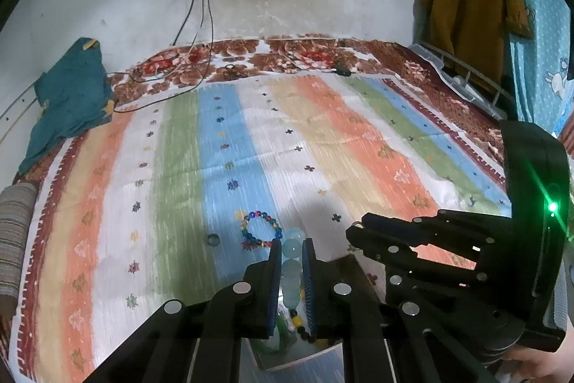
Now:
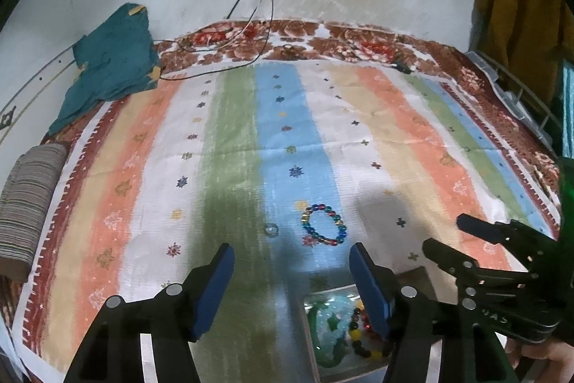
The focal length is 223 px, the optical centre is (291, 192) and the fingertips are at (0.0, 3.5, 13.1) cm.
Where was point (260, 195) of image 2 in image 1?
[202, 210]
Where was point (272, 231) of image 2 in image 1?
[214, 241]
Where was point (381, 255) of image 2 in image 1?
[317, 250]
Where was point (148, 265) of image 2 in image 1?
[115, 284]
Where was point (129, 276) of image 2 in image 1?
[100, 295]
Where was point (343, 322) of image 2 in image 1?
[284, 313]
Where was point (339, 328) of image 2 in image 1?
[281, 318]
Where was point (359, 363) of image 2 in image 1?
[307, 350]
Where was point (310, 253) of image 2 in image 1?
[250, 256]
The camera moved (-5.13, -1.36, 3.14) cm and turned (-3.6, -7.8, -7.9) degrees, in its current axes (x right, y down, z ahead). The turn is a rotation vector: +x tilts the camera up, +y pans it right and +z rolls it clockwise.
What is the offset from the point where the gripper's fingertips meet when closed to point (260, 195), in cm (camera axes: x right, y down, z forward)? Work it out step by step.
Same point in image 1: (202, 210)
Lens distortion: too large to triangulate
Depth by eye: about 32.7 cm
Right of the camera = (x - centre x) * depth / focal length = (260 - 291) * 32.7 / 223 = -4.5 cm
Down from the camera = (y - centre y) * depth / focal length = (195 - 192) * 32.7 / 223 = 0.4 cm
Offset = (right, down, depth) - fingertips = (-4.5, 0.4, 32.7) - (0.0, 3.5, 13.1) = (-4.5, -3.1, 19.6) cm
Between the fingers? no
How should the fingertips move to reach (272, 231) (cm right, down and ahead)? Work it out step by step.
Same point in image 1: (214, 241)
Lens distortion: too large to triangulate
Depth by eye: about 29.2 cm
Right of the camera = (x - centre x) * depth / focal length = (272 - 291) * 29.2 / 223 = -2.5 cm
Down from the camera = (y - centre y) * depth / focal length = (231 - 192) * 29.2 / 223 = 5.1 cm
Offset = (right, down, depth) - fingertips = (-2.5, 5.1, 29.2) - (0.0, 3.5, 13.1) = (-2.5, 1.6, 16.1) cm
Between the fingers? no
